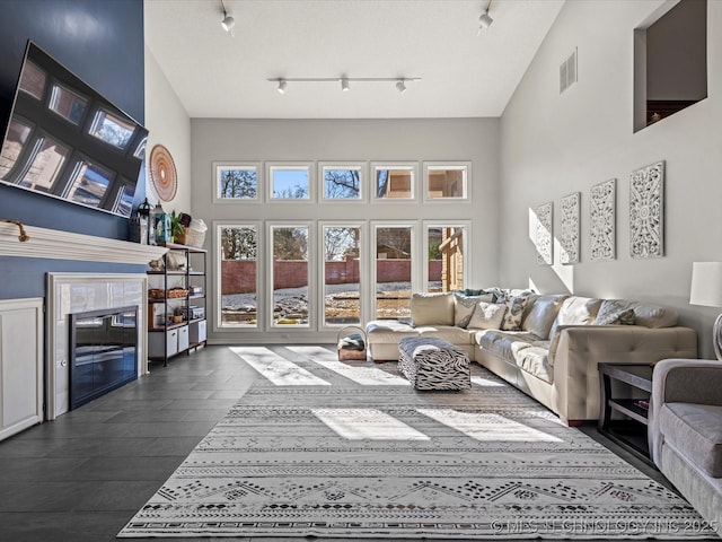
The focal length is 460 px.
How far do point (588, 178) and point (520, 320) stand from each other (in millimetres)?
1836

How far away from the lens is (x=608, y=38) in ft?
15.0

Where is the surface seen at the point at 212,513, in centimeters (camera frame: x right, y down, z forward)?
(-70, 115, 219)

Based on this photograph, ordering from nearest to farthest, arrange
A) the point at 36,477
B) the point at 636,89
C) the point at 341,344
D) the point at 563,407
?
the point at 36,477
the point at 563,407
the point at 636,89
the point at 341,344

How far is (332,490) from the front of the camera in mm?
2404

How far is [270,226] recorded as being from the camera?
25.5 feet

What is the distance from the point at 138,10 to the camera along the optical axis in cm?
518

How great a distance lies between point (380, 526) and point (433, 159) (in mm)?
6588

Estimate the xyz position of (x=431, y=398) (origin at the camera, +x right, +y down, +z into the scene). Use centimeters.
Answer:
(64, 114, 416)

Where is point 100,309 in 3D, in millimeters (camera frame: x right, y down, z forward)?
(-2461, 368, 4367)

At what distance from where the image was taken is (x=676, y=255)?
360 cm

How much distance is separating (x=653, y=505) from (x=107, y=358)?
179 inches

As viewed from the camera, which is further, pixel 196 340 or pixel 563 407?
pixel 196 340

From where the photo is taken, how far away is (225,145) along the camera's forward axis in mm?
7734

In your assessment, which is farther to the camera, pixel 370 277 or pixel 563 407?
pixel 370 277

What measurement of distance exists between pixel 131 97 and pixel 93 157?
1.41 m

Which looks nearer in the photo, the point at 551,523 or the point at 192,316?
the point at 551,523

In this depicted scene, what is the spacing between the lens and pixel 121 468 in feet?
8.84

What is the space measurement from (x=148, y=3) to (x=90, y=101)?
2293mm

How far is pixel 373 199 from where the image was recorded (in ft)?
25.6

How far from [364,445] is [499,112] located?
639 centimetres

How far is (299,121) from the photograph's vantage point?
774cm

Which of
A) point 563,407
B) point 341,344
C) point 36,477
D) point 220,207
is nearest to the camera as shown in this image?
point 36,477
